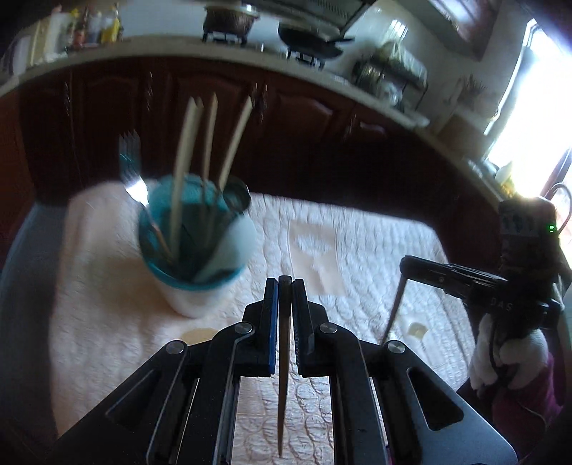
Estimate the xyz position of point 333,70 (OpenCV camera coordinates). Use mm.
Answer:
(319, -1034, 1086)

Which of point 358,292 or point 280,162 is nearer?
point 358,292

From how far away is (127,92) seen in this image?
1.719 ft

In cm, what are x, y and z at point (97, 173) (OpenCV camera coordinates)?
(-84.8, -27.5, 71.3)

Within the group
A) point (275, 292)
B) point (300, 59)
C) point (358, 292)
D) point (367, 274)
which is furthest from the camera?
point (300, 59)

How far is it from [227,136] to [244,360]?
2.862 ft

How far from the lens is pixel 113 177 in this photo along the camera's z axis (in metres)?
0.76

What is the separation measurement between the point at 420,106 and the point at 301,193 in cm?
110.0

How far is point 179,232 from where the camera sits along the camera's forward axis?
0.768ft

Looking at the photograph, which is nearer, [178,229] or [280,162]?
[178,229]

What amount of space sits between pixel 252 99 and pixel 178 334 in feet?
2.56

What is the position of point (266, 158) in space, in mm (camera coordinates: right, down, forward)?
(-70, -327, 920)

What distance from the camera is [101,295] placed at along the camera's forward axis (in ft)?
0.69

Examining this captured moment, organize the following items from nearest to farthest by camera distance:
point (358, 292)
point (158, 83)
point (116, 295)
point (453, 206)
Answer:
point (116, 295) < point (358, 292) < point (158, 83) < point (453, 206)

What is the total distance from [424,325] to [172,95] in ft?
3.30

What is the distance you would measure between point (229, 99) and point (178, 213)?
2.157ft

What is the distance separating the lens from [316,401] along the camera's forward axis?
226mm

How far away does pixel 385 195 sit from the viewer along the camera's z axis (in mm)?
1124

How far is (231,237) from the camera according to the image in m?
0.23

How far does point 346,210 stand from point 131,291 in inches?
16.24

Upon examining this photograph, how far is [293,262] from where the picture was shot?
37.1cm

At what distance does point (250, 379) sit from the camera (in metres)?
0.23

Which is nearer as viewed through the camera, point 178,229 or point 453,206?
point 178,229
